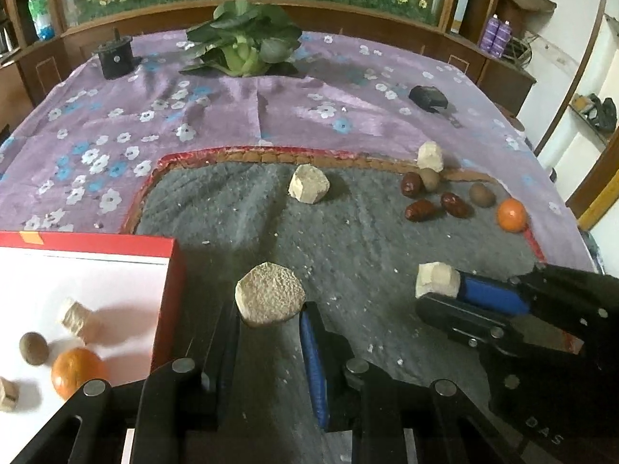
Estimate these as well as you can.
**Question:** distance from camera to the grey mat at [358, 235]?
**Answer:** The z-distance from the camera to the grey mat is 22.0 cm.

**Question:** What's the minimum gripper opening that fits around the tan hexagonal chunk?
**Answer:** The real width of the tan hexagonal chunk is roughly 2.8 cm.

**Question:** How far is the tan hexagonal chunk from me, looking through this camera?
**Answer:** The tan hexagonal chunk appears at a camera distance of 11.3 cm.

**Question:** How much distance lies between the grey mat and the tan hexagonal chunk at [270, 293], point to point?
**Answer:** The distance from the grey mat to the tan hexagonal chunk is 13.0 cm.

